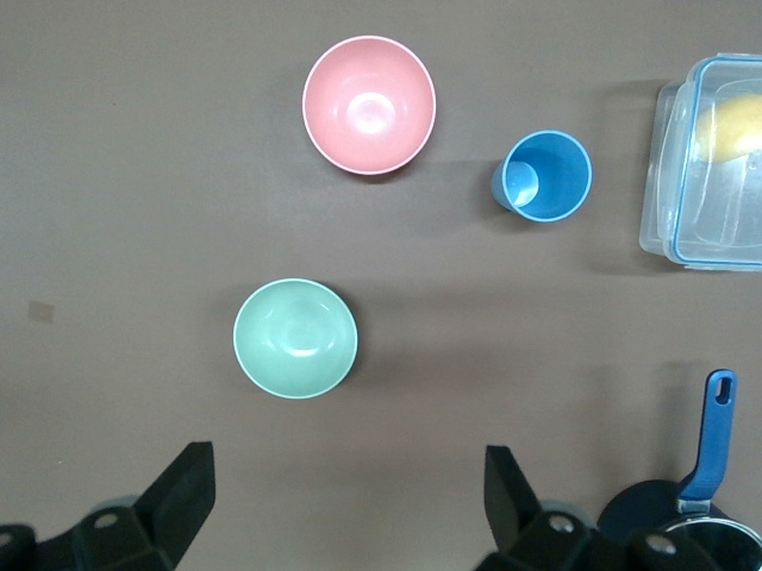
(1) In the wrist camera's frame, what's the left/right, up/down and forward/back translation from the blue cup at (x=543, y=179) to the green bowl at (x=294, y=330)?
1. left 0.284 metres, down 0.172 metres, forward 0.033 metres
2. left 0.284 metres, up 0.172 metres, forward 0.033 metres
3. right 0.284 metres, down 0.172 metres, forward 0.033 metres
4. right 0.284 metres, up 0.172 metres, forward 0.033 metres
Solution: 1. left 0.284 metres, down 0.172 metres, forward 0.033 metres
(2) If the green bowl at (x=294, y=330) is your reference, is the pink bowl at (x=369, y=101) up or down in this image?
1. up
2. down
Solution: 1. up
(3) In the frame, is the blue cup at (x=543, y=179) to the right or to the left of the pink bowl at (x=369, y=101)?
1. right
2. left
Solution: 1. right
